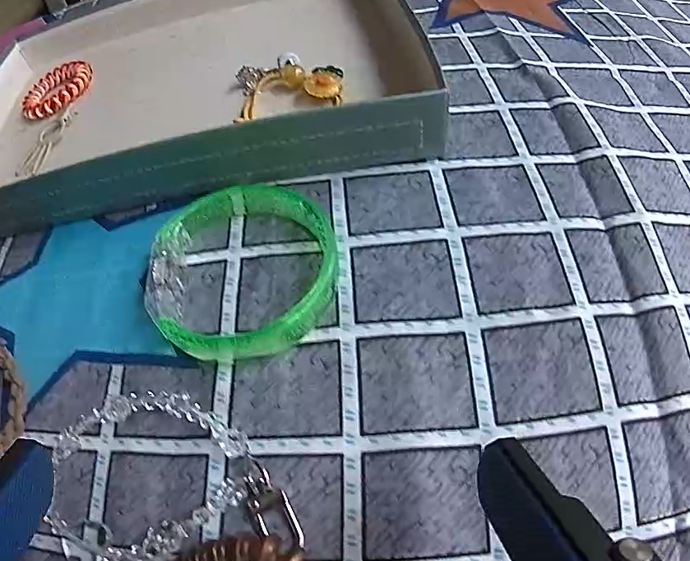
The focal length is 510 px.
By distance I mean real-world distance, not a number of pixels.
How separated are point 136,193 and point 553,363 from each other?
0.185m

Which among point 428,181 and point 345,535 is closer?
point 345,535

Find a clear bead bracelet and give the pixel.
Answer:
(155, 494)

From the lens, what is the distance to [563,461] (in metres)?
0.140

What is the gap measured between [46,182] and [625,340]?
246 millimetres

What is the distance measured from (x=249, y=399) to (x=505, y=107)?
0.185 meters

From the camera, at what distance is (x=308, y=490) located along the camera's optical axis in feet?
0.473

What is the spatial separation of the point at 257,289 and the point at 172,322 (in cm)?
3.5

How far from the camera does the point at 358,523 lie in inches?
5.39

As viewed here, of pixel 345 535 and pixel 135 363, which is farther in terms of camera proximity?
pixel 135 363

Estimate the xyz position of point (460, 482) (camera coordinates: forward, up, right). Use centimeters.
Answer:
(14.1, -5.9, 3.6)

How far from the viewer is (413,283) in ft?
0.602

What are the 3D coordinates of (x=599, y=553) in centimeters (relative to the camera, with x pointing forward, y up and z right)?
(6.7, -4.3, 4.4)

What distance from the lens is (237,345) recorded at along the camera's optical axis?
16.3cm

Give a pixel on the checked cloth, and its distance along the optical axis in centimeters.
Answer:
(606, 314), 16.7 centimeters

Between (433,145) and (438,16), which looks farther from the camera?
(438,16)

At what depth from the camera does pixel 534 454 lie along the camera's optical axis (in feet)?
0.467

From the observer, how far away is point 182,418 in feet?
0.527

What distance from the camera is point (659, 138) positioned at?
0.713 ft
